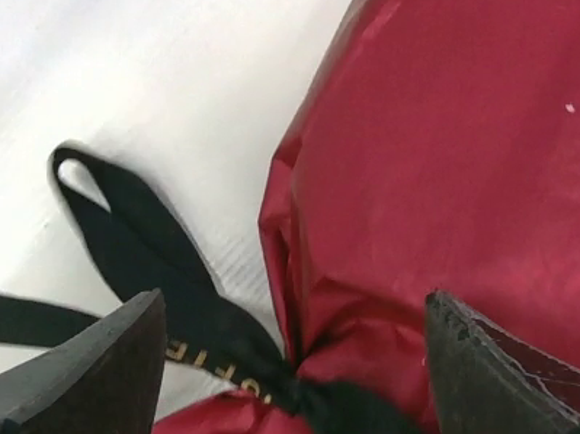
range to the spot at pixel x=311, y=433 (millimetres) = 215
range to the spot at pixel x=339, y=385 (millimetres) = 211
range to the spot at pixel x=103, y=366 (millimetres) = 101
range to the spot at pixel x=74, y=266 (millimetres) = 273
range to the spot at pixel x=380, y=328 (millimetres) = 212
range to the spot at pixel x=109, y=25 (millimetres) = 294
